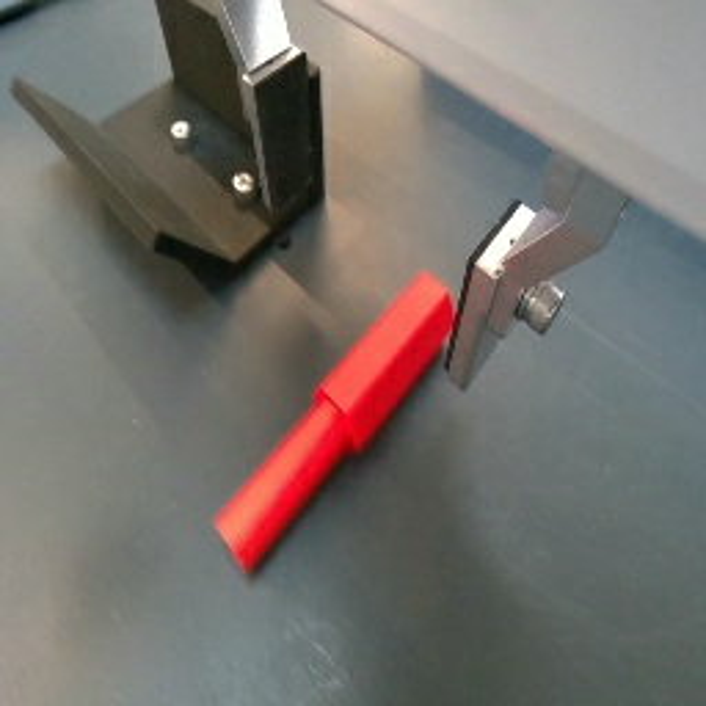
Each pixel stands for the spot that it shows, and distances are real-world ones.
As the crow flies, the spot at <483, 125> to the spot at <597, 216> is eighteen centimetres.
The spot at <586, 81> is at a depth of six centimetres.
The 3D distance between the spot at <392, 415> and the spot at <315, 78> comes to eleven centimetres.
Checking the spot at <315, 78> against the spot at <699, 492>, the farther from the camera turns out to be the spot at <315, 78>.
The spot at <483, 125> sits twenty-four centimetres from the camera.
